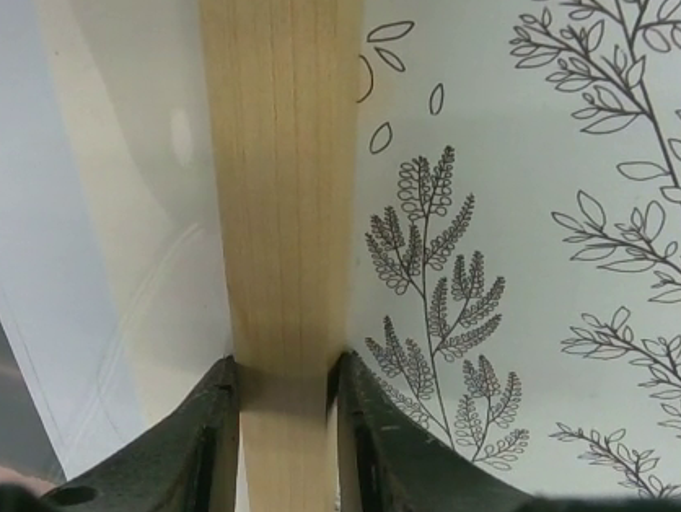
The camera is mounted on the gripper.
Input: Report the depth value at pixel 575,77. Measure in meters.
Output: 0.100 meters
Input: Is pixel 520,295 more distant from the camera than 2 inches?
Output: yes
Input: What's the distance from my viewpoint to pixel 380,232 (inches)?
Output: 4.9 inches
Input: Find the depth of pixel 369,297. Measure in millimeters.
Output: 136 millimeters
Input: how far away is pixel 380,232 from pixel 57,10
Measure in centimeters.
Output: 7.2 centimeters
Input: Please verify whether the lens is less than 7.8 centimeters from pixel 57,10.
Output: no
